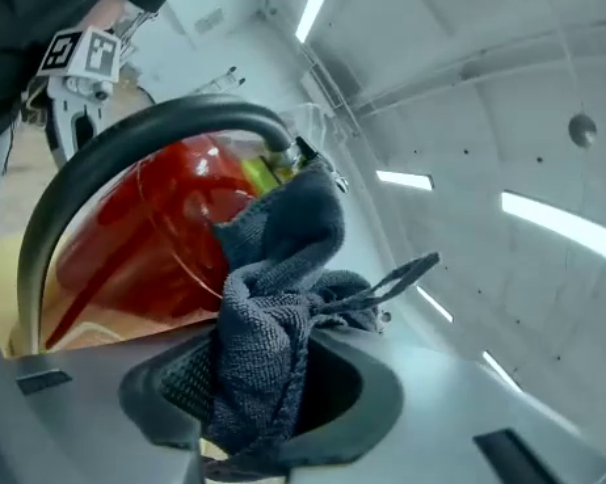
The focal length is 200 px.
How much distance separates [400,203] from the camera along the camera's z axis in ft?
15.686

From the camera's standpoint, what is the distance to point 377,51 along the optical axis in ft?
6.984

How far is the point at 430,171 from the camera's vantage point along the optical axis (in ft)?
10.618

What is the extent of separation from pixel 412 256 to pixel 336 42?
17.009 ft

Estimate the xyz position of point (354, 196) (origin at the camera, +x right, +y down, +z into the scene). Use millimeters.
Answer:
(1288, -1104, 4821)

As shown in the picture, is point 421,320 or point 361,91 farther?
point 421,320

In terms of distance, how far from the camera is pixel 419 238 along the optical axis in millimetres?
4869

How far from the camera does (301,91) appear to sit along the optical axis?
12.126 feet

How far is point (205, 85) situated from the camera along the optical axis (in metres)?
3.087

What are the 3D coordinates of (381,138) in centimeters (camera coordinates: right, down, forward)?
(171.9, -213.3, 385.3)

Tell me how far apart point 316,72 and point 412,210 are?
3.601 meters

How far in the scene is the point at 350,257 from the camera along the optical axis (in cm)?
539.1

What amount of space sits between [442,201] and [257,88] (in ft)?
14.215

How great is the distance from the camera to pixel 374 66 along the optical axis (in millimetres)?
2380

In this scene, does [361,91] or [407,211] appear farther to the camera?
[407,211]

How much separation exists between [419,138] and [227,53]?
418.2 centimetres
